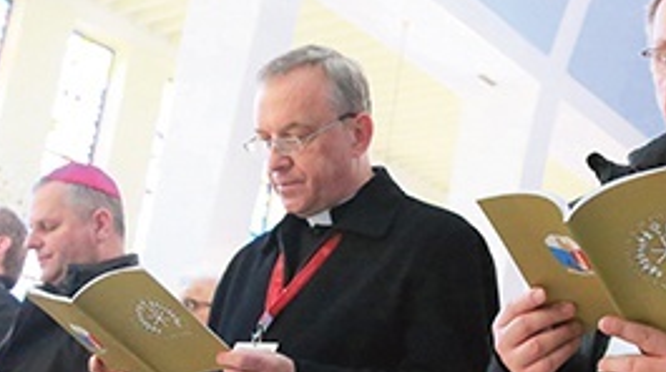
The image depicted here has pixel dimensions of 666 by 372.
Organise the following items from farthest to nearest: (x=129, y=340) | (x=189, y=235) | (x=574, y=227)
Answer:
1. (x=189, y=235)
2. (x=129, y=340)
3. (x=574, y=227)

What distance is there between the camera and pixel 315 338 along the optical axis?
2442mm

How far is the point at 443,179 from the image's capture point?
780 inches

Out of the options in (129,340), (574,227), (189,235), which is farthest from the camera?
(189,235)

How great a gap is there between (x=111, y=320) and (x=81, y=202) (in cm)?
108

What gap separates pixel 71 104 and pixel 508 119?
617 cm

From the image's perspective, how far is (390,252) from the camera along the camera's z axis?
2.50 meters

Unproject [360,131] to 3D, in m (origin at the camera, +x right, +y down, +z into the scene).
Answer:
(0.06, -0.12, 2.67)

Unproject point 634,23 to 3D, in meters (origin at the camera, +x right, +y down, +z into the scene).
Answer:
(2.84, -1.52, 11.52)

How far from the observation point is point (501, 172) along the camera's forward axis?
11.2 meters

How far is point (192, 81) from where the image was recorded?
7.96 m

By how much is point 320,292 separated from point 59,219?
3.49ft

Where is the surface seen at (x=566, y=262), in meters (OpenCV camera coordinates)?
(0.30, 0.10, 1.60)

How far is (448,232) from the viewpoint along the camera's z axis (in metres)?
2.53

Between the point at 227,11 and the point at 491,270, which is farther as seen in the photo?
the point at 227,11

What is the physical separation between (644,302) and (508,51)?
8931mm

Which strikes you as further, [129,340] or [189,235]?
[189,235]

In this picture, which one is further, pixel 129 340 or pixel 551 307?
pixel 129 340

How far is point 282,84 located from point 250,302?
0.48 metres

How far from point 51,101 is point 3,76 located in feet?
1.94

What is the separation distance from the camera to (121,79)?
1532 centimetres

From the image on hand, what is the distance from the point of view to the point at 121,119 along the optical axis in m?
15.3

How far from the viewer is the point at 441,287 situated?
2454 millimetres
